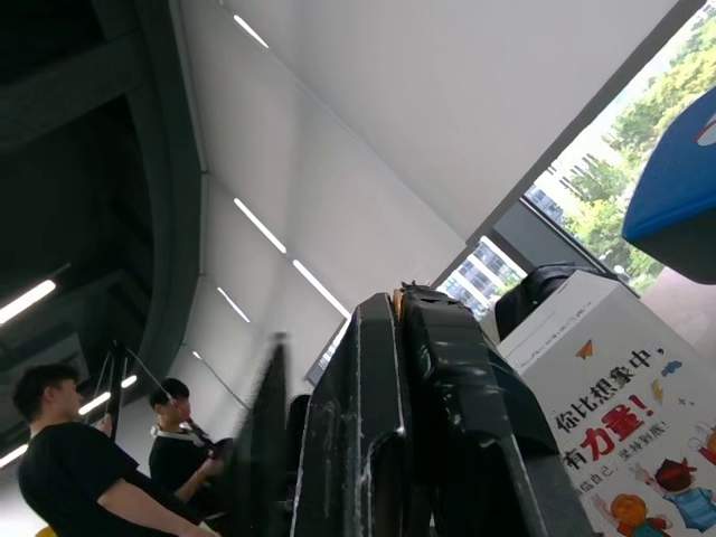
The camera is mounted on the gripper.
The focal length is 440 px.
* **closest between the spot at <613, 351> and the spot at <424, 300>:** The spot at <424, 300>
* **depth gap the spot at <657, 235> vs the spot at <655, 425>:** 14.1 cm
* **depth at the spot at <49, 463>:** 96.7 cm
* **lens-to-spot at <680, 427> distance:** 23.8 cm
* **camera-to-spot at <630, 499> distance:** 24.8 cm
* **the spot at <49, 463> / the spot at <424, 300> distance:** 119.0 cm
